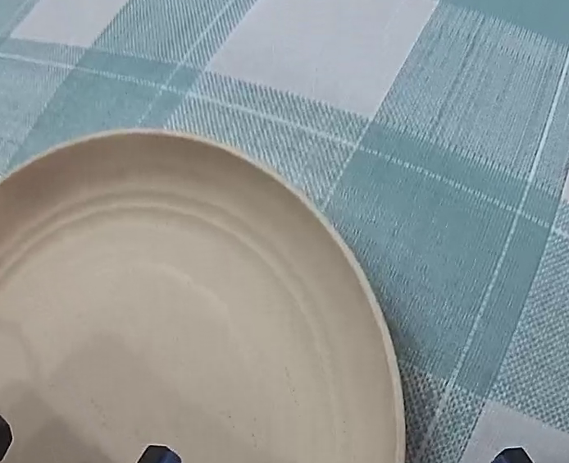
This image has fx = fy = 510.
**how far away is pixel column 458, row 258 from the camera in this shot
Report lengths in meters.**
0.157 meters

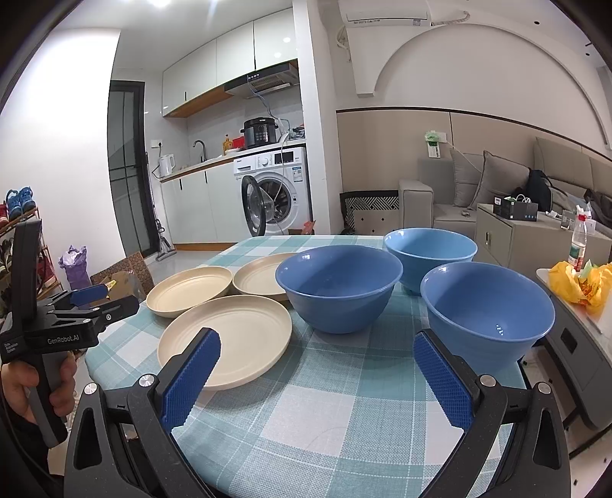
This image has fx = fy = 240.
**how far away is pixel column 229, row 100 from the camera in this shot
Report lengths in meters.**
2.051 meters

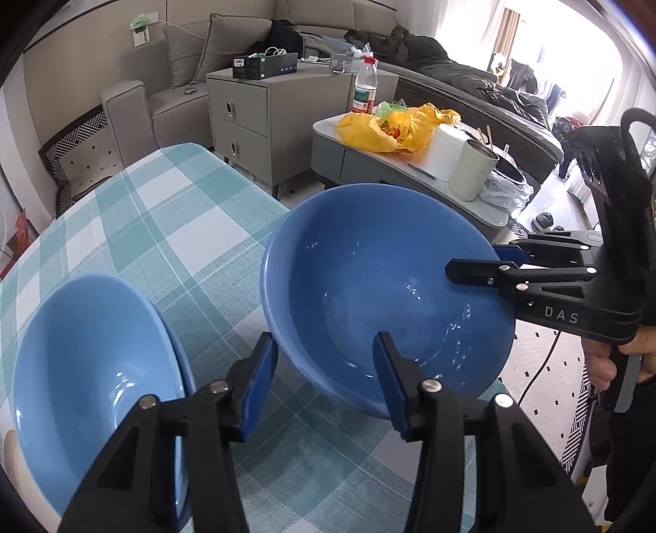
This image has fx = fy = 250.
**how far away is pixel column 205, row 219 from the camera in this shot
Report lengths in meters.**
0.271 meters

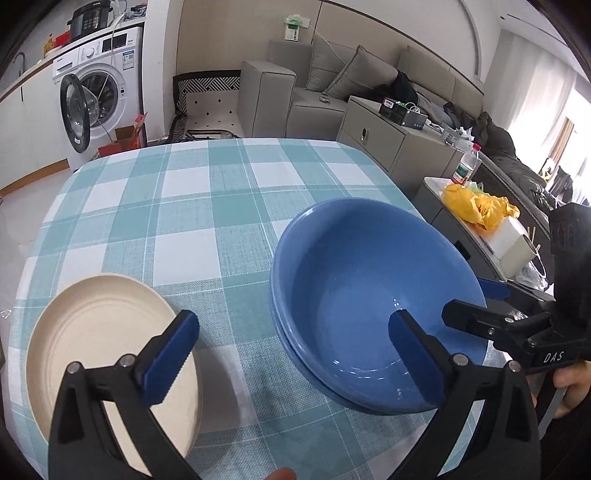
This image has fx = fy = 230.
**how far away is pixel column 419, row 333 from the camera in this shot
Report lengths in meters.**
0.084 meters

